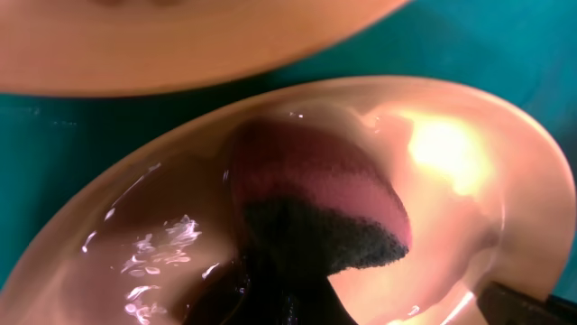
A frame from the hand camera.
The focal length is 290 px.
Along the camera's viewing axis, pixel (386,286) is 12.7 cm out.
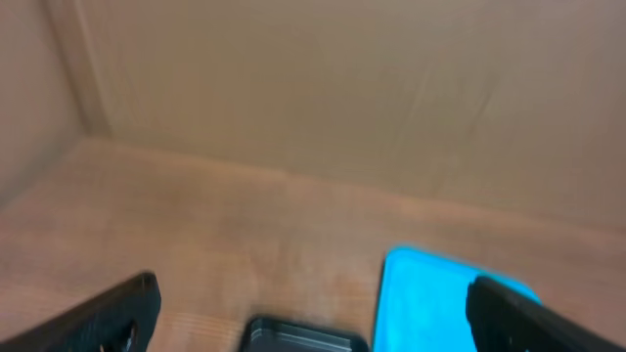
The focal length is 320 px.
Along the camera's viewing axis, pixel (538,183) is 73.2 cm out.
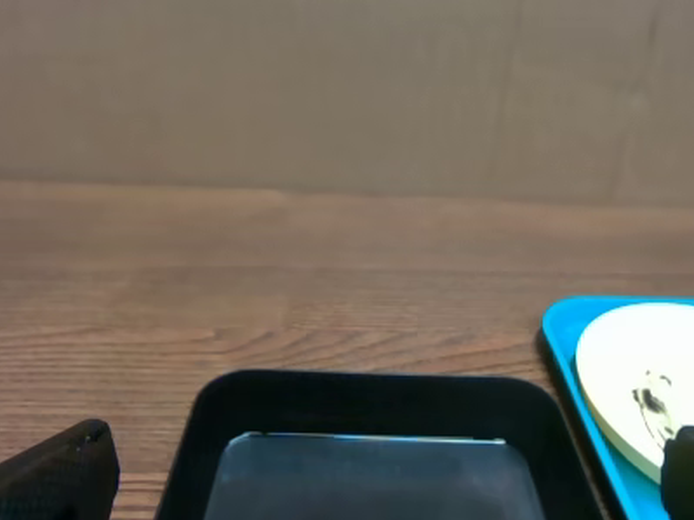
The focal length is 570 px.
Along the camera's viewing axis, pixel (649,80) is 56.4 cm out.
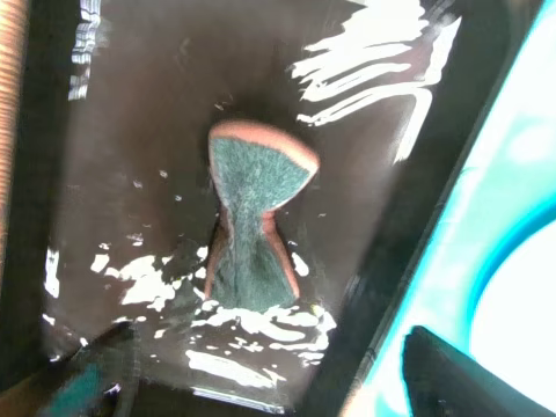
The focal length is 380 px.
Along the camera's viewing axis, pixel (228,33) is 18.3 cm out.
